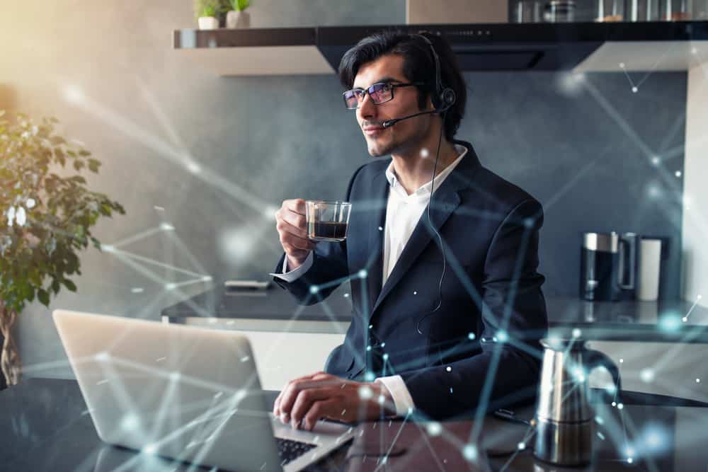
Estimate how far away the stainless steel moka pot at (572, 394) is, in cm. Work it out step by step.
Opposite edges: (581, 340), (567, 467)
Actual size ≈ 19.6 cm
Size in pixels = √((581 - 567)² + (467 - 340)²) = 128 px
Focal length ≈ 670 px
Depth = focal length × actual size / size in pixels = 670 × 19.6 / 128 = 102.6 cm
